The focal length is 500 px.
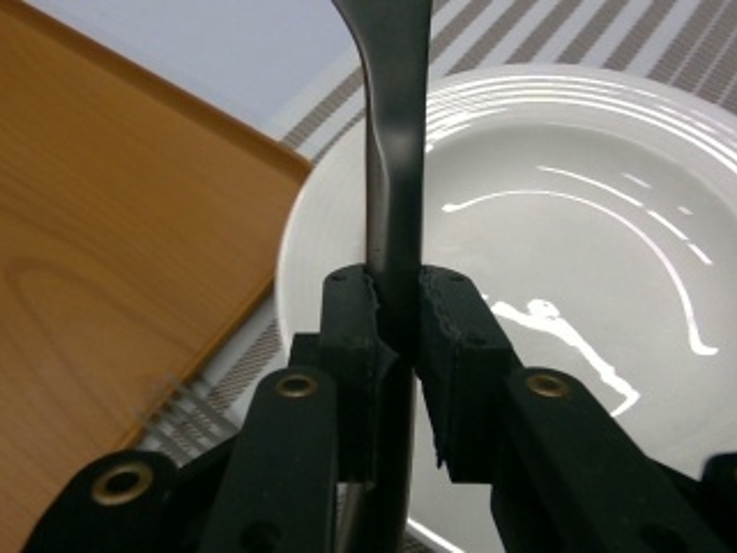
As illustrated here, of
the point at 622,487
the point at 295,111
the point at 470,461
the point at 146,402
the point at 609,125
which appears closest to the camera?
the point at 622,487

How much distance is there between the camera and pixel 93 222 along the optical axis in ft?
0.797

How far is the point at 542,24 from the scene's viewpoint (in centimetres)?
29.6

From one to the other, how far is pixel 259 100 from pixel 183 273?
0.116 meters

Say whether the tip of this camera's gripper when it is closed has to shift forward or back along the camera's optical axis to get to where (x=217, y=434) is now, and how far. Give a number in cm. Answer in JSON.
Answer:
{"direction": "forward", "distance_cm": 7.9}

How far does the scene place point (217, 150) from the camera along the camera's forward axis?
10.22 inches

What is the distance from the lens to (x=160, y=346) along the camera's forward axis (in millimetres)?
209

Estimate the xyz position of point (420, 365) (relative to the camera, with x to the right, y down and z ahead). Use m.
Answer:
(0.009, 0.016, 0.092)

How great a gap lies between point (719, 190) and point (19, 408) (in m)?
0.299

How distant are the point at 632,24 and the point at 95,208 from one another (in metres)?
0.313

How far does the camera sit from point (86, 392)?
0.663 feet

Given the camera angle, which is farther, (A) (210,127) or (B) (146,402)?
(A) (210,127)

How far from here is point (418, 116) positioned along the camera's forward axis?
0.087m

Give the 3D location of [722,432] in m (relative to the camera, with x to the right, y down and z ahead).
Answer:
(0.114, 0.050, 0.164)

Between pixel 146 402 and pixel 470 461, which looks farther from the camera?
pixel 146 402

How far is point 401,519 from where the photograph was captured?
0.095m

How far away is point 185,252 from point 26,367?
8.3cm

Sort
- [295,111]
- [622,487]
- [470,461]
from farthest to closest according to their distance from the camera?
[295,111] → [470,461] → [622,487]

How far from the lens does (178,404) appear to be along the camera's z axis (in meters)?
0.198

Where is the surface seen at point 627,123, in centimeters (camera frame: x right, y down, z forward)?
(11.2, -6.7, 22.0)

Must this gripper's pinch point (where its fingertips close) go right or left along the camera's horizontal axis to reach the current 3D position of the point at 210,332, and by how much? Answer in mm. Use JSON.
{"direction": "left", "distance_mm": 72}

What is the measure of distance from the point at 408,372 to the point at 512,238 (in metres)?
0.142

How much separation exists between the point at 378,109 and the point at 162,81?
0.770ft

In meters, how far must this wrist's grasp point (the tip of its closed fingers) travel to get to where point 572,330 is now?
0.117

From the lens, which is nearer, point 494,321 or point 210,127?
point 494,321

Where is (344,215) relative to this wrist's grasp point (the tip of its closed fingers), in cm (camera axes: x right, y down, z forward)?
(-1.5, -3.1, 9.0)

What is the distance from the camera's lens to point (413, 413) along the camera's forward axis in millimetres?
96
